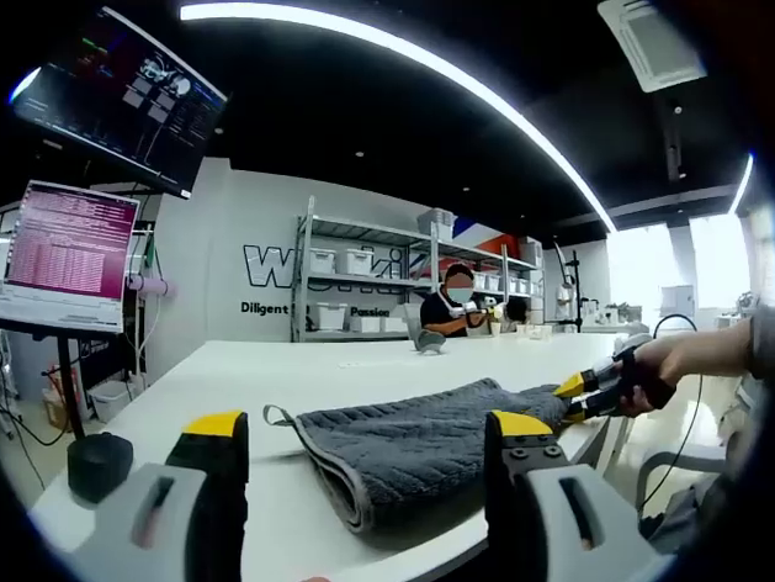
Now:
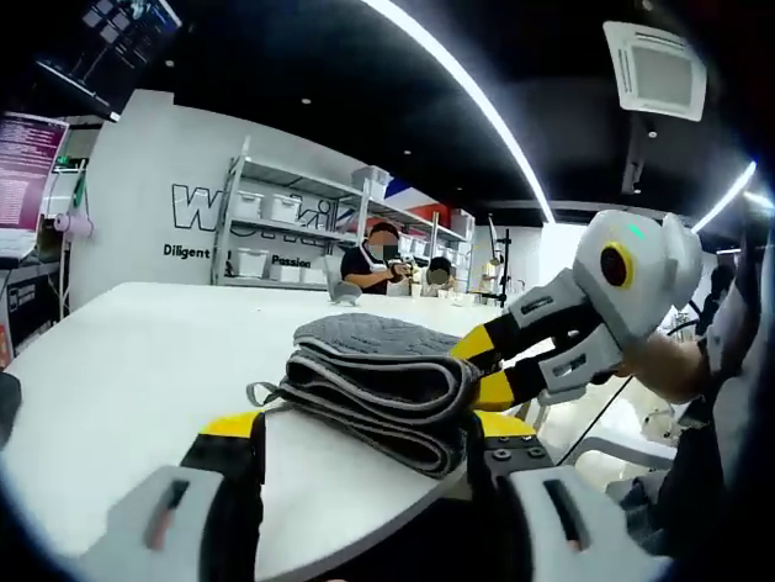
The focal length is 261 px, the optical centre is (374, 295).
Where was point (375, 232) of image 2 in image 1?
[450, 276]
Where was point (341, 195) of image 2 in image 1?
[411, 241]
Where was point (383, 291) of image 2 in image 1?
[465, 334]
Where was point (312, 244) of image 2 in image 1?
[388, 293]
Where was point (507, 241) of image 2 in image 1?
[575, 263]
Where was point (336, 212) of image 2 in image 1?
[408, 259]
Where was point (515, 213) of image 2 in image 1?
[579, 230]
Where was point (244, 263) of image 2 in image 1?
[324, 317]
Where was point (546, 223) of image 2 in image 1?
[609, 234]
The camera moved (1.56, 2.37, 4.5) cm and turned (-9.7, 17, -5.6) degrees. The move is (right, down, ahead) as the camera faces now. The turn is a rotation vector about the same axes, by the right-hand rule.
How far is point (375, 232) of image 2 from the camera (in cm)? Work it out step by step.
In image 1: (450, 276)
Lens distortion: small
Corrected for the turn = (450, 276) rotated by (9.7, -17, 5.6) degrees = (375, 236)
Disparity in y = 236 - 232 = 4 px, too small to triangulate
Estimated depth ≈ 192.6 cm
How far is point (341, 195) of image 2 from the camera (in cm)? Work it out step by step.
In image 1: (411, 241)
Lens distortion: small
Corrected for the turn = (411, 241) rotated by (9.7, -17, 5.6) degrees = (340, 193)
Disparity in y = 193 - 195 = -2 px, too small to triangulate
Estimated depth ≈ 298.2 cm
